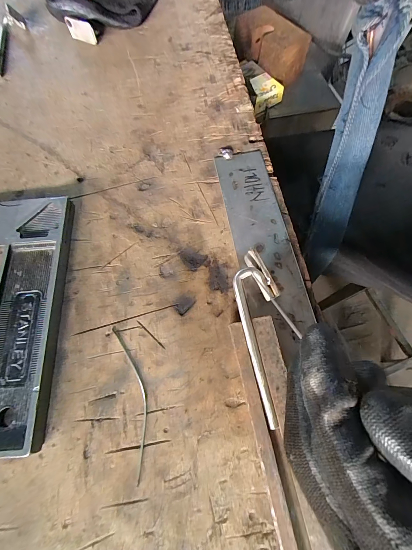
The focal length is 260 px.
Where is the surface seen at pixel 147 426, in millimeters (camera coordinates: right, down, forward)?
(-38, 98, 169)

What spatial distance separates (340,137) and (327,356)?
0.587 feet

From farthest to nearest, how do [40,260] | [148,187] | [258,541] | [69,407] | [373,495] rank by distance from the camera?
[148,187], [40,260], [69,407], [258,541], [373,495]

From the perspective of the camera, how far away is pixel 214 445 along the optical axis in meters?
0.164

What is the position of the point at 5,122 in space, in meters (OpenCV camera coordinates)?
(-0.207, -0.158, 0.270)

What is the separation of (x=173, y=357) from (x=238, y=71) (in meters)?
0.308

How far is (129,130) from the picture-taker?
261mm

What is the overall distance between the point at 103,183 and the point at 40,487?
228mm

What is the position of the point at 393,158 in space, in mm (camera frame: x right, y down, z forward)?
(190, -118, 264)

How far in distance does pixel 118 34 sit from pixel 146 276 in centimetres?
31.3

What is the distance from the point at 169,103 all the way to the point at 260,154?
11.6cm

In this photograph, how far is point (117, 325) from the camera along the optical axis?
0.632 feet

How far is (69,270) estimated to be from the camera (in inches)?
8.20

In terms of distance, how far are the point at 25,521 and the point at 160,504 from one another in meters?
0.079

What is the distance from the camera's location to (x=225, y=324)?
191mm

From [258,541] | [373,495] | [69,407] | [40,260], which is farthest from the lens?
[40,260]

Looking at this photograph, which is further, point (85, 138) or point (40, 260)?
point (85, 138)

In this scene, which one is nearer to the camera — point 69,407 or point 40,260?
point 69,407

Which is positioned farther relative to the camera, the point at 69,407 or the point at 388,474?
the point at 69,407

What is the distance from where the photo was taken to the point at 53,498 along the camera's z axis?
156 mm

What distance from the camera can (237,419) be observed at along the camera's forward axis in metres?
0.169

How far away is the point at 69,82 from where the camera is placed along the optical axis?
288 mm

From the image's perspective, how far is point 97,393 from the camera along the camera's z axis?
0.176 meters
